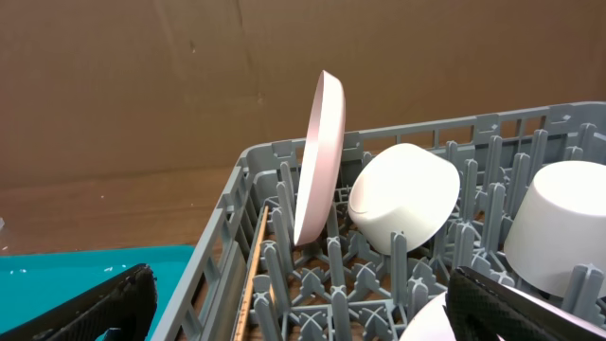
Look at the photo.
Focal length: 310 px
Operator: Which one is farther, camera-wise: the spot at pixel <410, 191> or the spot at pixel <27, 311>?
Robot: The spot at pixel <27, 311>, it's more distant.
Operator: Depth-wise, the spot at pixel <595, 119> or the spot at pixel <245, 274>: which comes first?
Robot: I'd say the spot at pixel <245, 274>.
Operator: How far does the camera sit from the spot at pixel <463, 206>?
Robot: I'd say 366 mm.
Operator: Where along the depth axis is the spot at pixel <196, 98>, counting from the camera?
Robot: Looks like 604 mm.
Operator: I'd like the distance from the camera to the spot at pixel <318, 249>.
Robot: 351 mm or so.
Operator: What is the direct line distance between the spot at pixel <27, 311> and the spot at pixel <196, 98>?
Robot: Around 410 mm, point to point.
